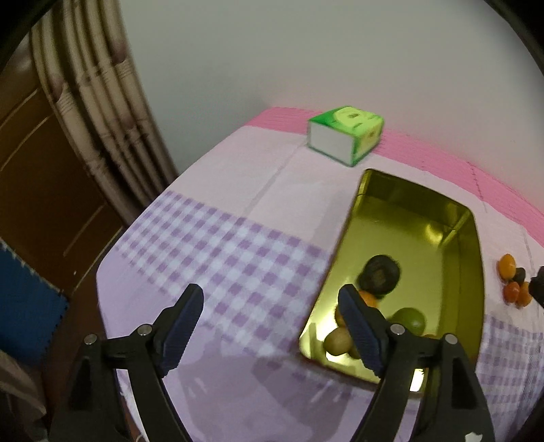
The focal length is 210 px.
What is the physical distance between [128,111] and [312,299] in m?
1.053

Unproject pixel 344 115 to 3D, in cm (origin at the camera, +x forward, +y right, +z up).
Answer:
(32.0, 13.2, 20.9)

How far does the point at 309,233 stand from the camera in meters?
0.250

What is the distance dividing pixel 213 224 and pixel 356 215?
0.624ft

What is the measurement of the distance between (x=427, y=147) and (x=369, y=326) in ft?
1.617

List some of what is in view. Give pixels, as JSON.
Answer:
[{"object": "tin", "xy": [473, 258]}]

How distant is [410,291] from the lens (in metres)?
0.188

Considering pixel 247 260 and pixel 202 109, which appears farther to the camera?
pixel 202 109

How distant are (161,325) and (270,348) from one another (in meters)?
0.132

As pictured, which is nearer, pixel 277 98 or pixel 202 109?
pixel 277 98

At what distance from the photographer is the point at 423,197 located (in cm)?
22.6

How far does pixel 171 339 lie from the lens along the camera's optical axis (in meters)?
0.068

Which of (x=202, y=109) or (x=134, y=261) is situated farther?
(x=202, y=109)

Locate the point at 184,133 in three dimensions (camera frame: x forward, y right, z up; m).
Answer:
(0.811, -0.389, 0.440)

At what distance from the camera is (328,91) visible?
0.427 meters

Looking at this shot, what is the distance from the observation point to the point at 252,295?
20.8 cm

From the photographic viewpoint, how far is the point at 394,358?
2.10 inches

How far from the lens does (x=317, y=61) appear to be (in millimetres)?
372
